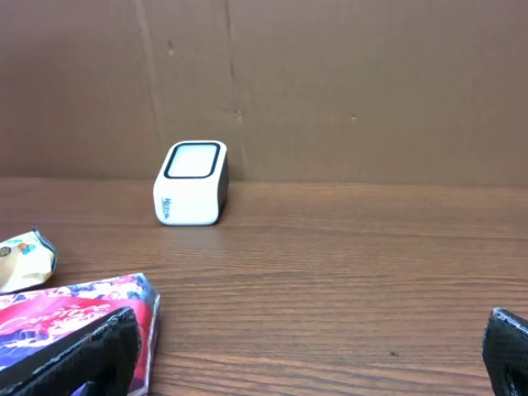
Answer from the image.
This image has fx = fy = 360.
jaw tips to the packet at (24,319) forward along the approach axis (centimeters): 13.2
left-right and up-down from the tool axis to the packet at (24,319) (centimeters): left by 21.7, down by 12.6
